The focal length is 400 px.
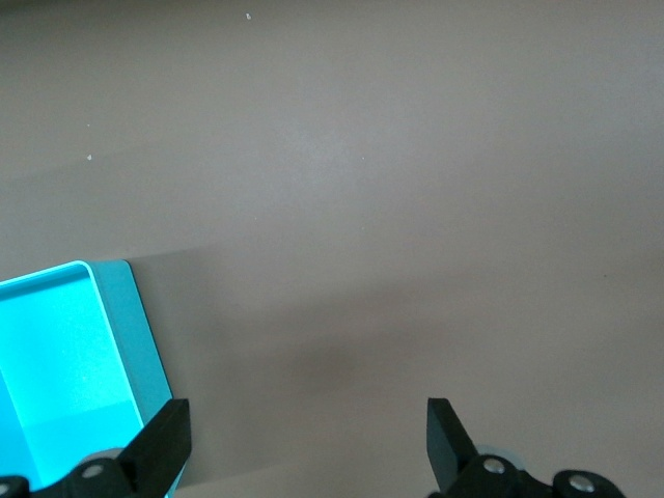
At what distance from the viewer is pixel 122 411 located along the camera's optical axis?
1.865 ft

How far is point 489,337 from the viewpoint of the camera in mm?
563

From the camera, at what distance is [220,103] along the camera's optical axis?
1.726ft

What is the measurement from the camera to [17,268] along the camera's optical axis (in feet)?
1.798

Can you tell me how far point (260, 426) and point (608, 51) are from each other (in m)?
0.695

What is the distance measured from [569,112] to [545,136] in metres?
0.044

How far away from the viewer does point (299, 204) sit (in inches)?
21.31

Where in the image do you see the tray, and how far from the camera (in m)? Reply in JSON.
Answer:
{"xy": [114, 311], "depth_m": 0.478}

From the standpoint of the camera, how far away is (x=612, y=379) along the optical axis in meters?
0.571

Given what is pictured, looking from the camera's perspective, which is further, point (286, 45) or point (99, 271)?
point (286, 45)

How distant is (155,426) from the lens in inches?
5.00

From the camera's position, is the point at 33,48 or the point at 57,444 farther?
the point at 57,444

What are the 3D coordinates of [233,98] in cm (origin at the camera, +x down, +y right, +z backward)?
(-20.4, -13.3, -52.5)

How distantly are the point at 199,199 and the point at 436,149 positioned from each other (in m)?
0.323

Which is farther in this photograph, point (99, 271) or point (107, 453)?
point (107, 453)

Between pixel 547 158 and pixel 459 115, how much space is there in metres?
0.133

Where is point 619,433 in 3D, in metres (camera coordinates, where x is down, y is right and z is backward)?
(0.262, 0.414, -0.580)

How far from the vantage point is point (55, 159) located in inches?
20.97
